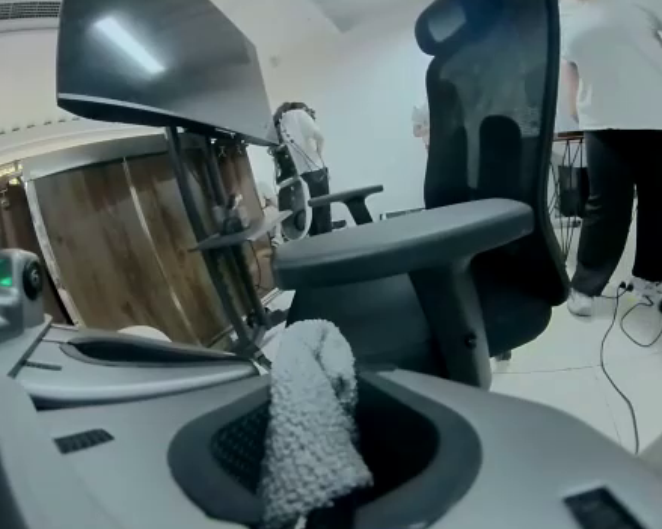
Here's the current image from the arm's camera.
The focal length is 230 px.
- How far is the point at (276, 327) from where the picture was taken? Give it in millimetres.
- 1105 mm
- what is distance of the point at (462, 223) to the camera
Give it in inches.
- 5.3 in
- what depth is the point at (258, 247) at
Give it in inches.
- 44.6 in
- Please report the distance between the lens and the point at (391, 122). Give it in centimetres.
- 236.1 cm
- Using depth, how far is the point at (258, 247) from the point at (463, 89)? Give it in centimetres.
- 104.6 cm
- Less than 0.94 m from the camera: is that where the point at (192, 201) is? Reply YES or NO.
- YES
